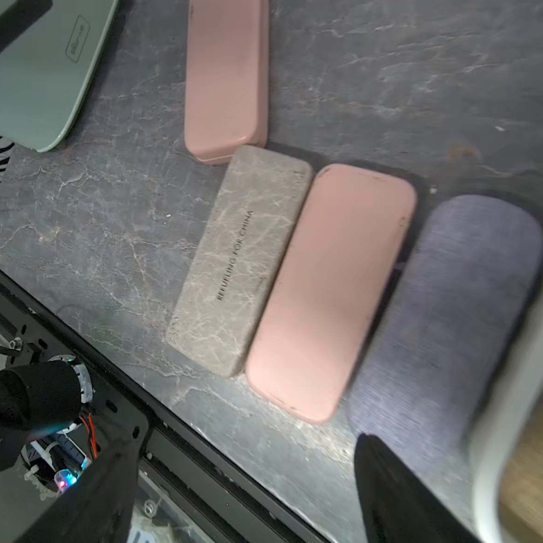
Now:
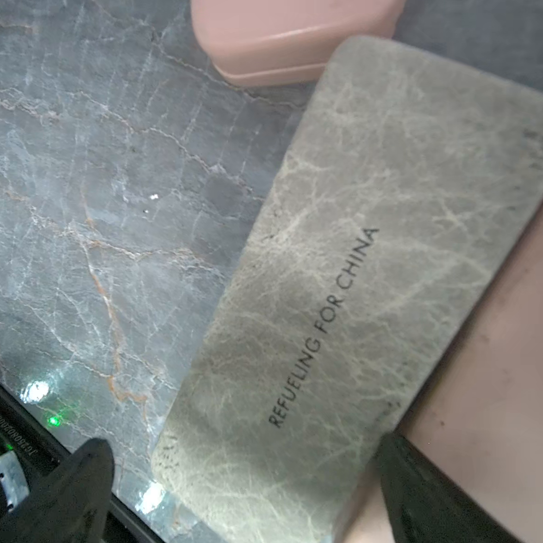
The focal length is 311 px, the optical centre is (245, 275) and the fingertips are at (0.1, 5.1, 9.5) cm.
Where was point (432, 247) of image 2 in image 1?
[270, 214]
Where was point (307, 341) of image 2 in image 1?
[230, 259]
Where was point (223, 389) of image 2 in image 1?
[198, 288]
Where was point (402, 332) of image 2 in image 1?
[263, 248]
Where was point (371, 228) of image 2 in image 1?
[250, 210]
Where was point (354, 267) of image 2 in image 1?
[245, 226]
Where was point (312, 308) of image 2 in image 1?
[231, 245]
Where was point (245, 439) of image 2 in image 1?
[207, 309]
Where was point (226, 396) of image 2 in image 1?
[199, 291]
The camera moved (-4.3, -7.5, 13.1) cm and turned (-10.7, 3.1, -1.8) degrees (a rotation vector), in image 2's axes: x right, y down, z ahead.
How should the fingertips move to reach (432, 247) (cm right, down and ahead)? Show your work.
Match in image 1: (270, 214)
Lens distortion: small
Without the rotation = (270, 214) rotated by (10.7, -3.1, 1.8) degrees = (257, 152)
Shift in x = 257 - 432 = -175 px
Pixels from centre = 257 - 245 = 12 px
Depth = (focal length * move right - pixels from centre * move ahead) / shift = (311 * (-4.3) - 12 * 13.1) / (-175) = (-1337.3 - 157.2) / (-175) = -1494.5 / (-175) = 8.5 cm
Right of the camera = (x - centre x) * depth / focal length = (432 - 245) * 8.5 / 311 = 5.1 cm
Down from the camera = (y - centre y) * depth / focal length = (247 - 275) * 8.5 / 311 = -0.8 cm
From the fingertips = (right, down, depth) - fingertips = (5.1, -0.8, 8.5) - (0.1, 5.1, 9.5) = (5.0, -5.9, -1.0) cm
If I closed now, would that point be between the fingertips? no
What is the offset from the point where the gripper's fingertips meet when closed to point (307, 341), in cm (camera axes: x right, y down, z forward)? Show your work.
Match in image 1: (230, 259)
Lens distortion: small
Without the rotation = (230, 259) rotated by (10.7, -3.1, 1.8) degrees = (214, 199)
Shift in y = 199 - 341 = -142 px
Pixels from centre = 199 - 275 = -76 px
Depth = (focal length * move down - pixels from centre * move ahead) / shift = (311 * (-7.5) - (-76) * 13.1) / (-142) = (-2332.5 - (-995.6)) / (-142) = -1336.9 / (-142) = 9.4 cm
Right of the camera = (x - centre x) * depth / focal length = (307 - 245) * 9.4 / 311 = 1.9 cm
Down from the camera = (y - centre y) * depth / focal length = (341 - 275) * 9.4 / 311 = 2.0 cm
From the fingertips = (right, down, depth) - fingertips = (1.9, 2.0, 9.4) - (0.1, 5.1, 9.5) = (1.8, -3.1, -0.1) cm
If I closed now, would that point be between the fingertips? no
